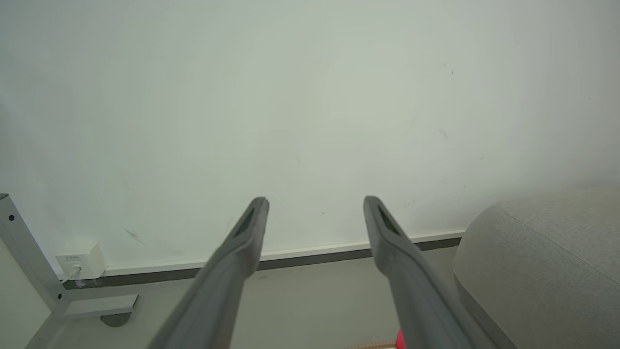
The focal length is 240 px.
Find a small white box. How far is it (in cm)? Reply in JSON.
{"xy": [85, 257], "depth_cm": 60.4}
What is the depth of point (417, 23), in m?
0.544
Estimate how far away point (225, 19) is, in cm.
48.2
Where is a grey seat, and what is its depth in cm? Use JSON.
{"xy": [536, 264], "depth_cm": 42.3}
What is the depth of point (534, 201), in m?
0.515
